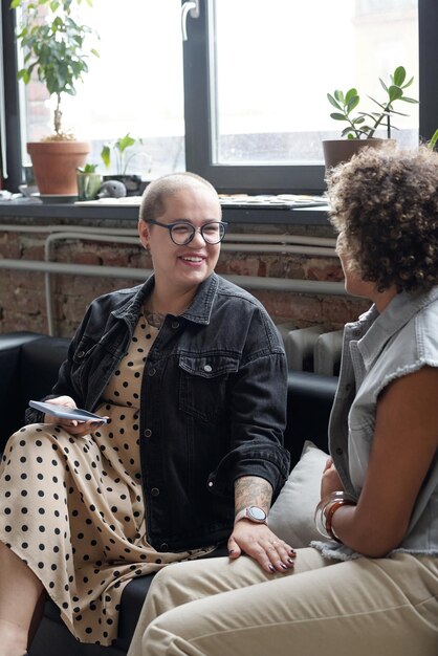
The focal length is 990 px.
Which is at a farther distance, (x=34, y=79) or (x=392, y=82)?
(x=34, y=79)

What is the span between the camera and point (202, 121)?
330cm

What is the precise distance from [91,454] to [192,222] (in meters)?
0.58

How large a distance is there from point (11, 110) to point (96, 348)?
1.97 m

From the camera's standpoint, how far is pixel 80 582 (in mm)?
2166

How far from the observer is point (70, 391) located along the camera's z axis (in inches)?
97.4

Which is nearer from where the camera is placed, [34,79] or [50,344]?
[50,344]

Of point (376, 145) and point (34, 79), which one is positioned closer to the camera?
point (376, 145)

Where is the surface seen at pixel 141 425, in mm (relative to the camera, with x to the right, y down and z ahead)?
(-178, 227, 2291)

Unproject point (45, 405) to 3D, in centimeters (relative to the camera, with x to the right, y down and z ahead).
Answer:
(-38, 17, 220)

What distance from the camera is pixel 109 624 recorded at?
2.06 meters

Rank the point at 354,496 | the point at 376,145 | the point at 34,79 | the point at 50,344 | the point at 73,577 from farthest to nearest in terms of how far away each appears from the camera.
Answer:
the point at 34,79 > the point at 50,344 > the point at 376,145 > the point at 73,577 > the point at 354,496

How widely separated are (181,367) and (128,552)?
1.40ft

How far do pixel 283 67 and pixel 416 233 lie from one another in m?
1.63

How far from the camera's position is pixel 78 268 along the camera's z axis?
3.40m

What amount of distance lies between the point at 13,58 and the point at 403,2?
183 cm

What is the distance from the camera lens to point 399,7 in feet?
9.09

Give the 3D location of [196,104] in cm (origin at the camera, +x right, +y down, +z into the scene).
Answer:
(-8, -75, 330)

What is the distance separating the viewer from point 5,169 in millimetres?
4098

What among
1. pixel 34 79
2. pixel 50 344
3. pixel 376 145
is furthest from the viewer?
pixel 34 79

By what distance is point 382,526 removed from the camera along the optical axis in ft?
5.19

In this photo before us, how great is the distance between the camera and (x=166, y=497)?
2262mm

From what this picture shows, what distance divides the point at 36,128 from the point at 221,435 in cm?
219
